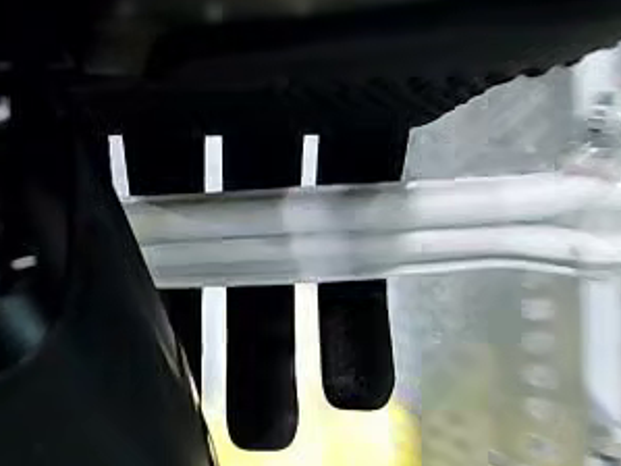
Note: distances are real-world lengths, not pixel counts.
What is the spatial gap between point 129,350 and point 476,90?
1.96 inches

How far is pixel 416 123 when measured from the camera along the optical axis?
9.1cm

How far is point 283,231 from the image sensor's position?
0.11 m

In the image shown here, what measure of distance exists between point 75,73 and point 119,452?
0.04 metres

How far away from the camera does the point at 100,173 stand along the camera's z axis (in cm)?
6.6

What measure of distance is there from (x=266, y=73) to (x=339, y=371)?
0.259 feet

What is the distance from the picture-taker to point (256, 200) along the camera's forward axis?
0.11 meters

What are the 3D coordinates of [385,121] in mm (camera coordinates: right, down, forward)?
(9, -14, 85)

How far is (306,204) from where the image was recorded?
0.367ft

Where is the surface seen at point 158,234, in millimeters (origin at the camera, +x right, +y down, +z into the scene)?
(-26, 0, 107)

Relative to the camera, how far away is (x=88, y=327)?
2.32 inches

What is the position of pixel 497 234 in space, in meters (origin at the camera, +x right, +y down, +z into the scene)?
(0.036, 0.001, 0.131)

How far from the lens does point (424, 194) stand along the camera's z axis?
0.413 ft

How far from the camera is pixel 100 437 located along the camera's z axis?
0.06m

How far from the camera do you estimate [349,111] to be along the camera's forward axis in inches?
3.09

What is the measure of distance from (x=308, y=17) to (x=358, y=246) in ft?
0.22
